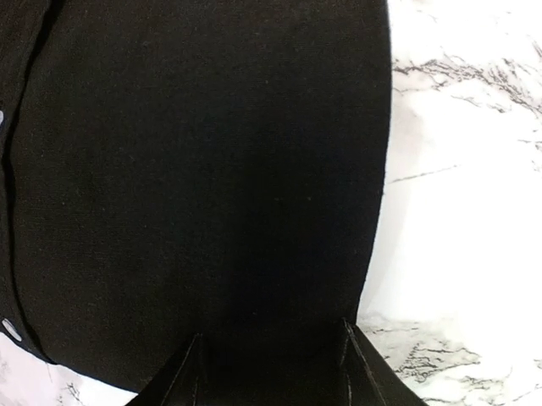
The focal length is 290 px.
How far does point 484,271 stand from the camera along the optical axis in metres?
0.091

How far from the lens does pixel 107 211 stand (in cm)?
10.2

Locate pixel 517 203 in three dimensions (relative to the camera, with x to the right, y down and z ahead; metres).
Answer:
(0.105, 0.001, 0.089)

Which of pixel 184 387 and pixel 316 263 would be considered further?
pixel 316 263

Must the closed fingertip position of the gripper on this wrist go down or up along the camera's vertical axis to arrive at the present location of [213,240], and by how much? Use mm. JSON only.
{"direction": "up", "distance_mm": 38}

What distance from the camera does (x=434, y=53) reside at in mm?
93

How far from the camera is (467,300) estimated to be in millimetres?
92

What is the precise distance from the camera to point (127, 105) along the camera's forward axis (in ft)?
0.326

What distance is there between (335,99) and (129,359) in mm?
128

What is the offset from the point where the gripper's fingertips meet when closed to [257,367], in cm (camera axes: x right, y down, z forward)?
(-0.3, 0.9, 0.1)

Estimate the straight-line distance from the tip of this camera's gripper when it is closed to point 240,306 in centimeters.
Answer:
1.8

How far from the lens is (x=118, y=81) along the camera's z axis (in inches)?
3.90

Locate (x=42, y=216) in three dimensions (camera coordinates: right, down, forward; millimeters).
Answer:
(-100, 7, 106)

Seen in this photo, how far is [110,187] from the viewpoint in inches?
4.00

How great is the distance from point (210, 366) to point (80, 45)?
0.147 metres

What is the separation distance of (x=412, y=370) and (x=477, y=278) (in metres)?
0.045

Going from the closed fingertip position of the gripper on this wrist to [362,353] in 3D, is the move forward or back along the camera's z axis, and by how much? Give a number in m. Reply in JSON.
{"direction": "back", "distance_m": 0.018}

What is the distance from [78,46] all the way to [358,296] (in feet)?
0.507

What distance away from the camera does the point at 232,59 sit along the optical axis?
93 mm

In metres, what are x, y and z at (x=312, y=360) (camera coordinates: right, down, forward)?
(0.017, 0.057, 0.093)

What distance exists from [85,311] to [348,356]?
10.6 centimetres

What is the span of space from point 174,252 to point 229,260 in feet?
0.066

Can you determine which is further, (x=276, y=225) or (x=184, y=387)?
(x=276, y=225)

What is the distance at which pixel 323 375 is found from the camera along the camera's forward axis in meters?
0.093
